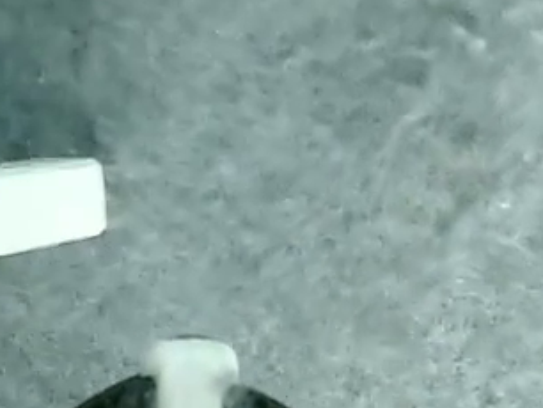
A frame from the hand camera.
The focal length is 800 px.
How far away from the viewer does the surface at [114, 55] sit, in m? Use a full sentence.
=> The surface at [114, 55] has a depth from the camera of 0.225 m.
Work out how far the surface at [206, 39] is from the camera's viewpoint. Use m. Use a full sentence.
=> The scene depth at the surface at [206, 39] is 0.225 m.
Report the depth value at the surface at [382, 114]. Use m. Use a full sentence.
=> The distance from the camera to the surface at [382, 114] is 0.230 m.
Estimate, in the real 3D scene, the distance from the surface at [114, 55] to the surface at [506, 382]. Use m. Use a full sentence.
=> The vector from the surface at [114, 55] to the surface at [506, 382] has a length of 0.150 m.
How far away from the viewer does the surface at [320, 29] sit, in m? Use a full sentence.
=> The range from the camera to the surface at [320, 29] is 0.227 m.
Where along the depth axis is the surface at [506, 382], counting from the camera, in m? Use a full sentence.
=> In camera coordinates, the surface at [506, 382] has a depth of 0.241 m.
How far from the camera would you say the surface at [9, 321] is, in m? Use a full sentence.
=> The distance from the camera to the surface at [9, 321] is 0.231 m.
